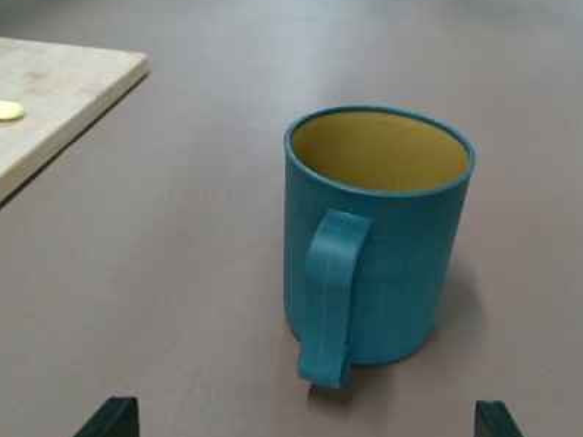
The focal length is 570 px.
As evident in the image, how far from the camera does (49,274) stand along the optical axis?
30.2cm

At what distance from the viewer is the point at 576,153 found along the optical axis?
451mm

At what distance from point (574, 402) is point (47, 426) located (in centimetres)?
21.9

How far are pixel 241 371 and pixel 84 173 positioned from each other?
20.0cm

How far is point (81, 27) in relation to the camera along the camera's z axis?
65.4 centimetres

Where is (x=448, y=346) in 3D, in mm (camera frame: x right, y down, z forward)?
(76, 62, 270)

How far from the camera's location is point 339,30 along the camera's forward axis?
707mm

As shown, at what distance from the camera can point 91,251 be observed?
1.048 feet

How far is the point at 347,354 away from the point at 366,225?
58mm

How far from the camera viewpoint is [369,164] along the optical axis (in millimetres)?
276

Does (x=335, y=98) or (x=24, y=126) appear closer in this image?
(x=24, y=126)

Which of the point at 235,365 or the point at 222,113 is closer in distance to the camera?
the point at 235,365

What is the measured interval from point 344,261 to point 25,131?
11.55 inches

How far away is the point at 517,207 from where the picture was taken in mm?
376

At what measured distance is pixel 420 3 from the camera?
0.865 meters

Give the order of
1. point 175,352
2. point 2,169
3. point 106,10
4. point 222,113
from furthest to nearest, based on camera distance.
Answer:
point 106,10 → point 222,113 → point 2,169 → point 175,352

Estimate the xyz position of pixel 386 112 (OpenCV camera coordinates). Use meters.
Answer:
(0.046, -0.051, 0.267)
